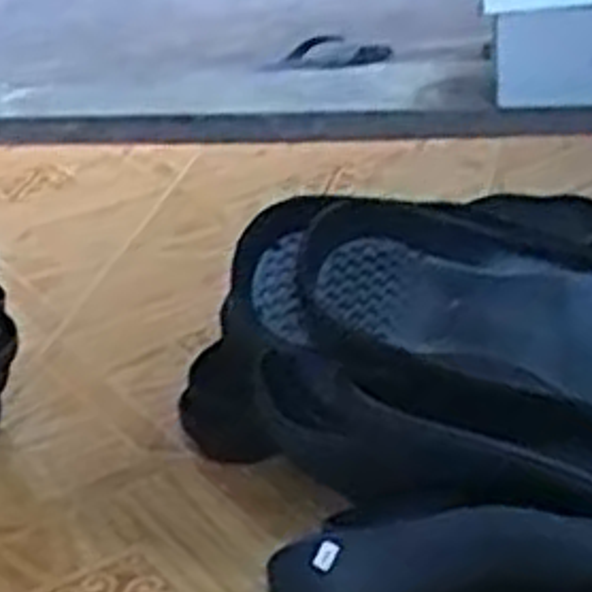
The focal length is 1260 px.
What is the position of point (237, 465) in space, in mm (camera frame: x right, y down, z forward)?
(-36, 104, 777)

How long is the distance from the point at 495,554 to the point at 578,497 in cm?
4.6

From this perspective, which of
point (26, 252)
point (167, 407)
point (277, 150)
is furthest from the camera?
point (277, 150)

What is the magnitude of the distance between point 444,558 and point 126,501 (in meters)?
0.28

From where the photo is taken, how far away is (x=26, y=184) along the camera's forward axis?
4.002 ft

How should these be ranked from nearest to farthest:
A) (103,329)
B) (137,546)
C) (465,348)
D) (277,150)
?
(465,348) < (137,546) < (103,329) < (277,150)

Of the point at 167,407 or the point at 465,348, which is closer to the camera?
the point at 465,348

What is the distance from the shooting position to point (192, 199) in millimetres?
1153

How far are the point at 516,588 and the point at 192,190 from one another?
26.93 inches

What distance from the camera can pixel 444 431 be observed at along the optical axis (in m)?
0.56

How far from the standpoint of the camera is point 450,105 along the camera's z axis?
1.26 meters

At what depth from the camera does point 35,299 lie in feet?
3.33

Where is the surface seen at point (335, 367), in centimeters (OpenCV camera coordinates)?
(1.8, 3.3, 58.2)

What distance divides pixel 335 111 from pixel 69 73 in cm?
67.4

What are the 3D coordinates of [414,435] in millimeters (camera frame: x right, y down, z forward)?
(54, 63, 571)

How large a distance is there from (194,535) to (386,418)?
20.0 centimetres

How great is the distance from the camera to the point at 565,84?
1.23 meters

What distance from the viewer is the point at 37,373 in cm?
90.4

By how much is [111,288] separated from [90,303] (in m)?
0.03

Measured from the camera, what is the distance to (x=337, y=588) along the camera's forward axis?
0.55 meters

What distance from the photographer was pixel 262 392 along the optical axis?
2.055ft

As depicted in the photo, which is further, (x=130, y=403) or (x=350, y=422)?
(x=130, y=403)

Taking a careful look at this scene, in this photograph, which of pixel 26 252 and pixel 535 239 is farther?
pixel 26 252
